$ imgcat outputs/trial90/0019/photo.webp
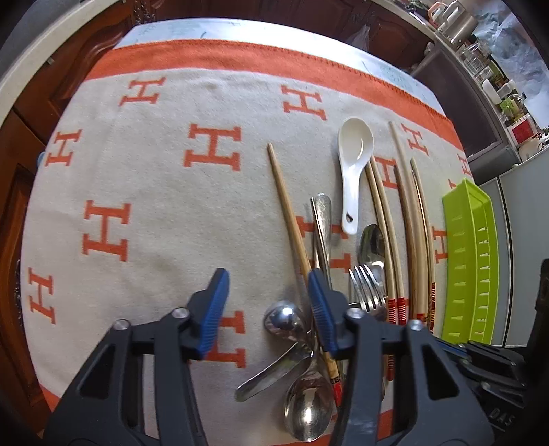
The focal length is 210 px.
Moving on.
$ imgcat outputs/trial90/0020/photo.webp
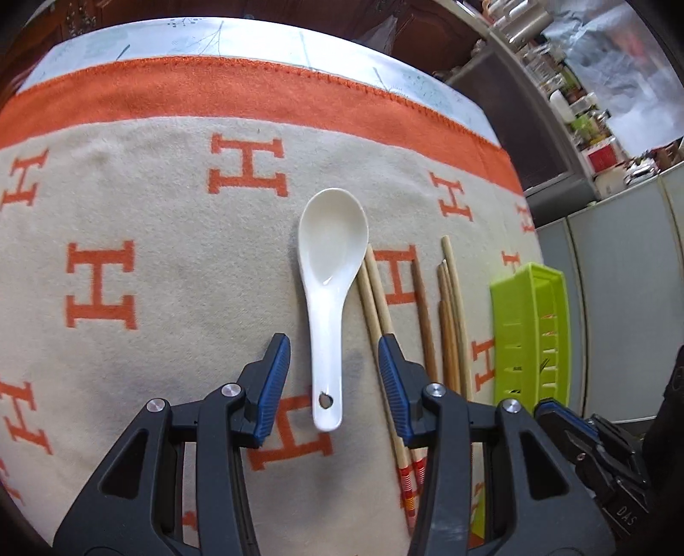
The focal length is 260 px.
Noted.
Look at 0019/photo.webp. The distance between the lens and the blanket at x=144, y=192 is 0.141 metres.
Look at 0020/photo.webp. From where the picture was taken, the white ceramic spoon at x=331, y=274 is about 0.138 metres away.
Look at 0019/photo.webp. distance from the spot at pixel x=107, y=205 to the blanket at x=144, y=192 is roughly 0.036 metres
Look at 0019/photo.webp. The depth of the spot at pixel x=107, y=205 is 0.131 metres.
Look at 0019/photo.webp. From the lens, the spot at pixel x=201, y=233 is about 0.143 metres away.
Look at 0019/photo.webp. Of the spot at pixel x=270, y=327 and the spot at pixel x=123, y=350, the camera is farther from the spot at pixel x=270, y=327.
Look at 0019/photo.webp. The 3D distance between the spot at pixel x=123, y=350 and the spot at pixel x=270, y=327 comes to 0.102 metres.
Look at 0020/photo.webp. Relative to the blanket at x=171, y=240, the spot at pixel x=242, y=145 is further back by 0.028 metres.
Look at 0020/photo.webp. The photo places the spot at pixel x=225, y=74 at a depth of 0.147 metres.
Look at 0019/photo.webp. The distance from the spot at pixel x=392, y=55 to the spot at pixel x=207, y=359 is 1.220 metres.
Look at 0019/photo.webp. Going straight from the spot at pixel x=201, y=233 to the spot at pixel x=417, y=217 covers 0.212 metres.
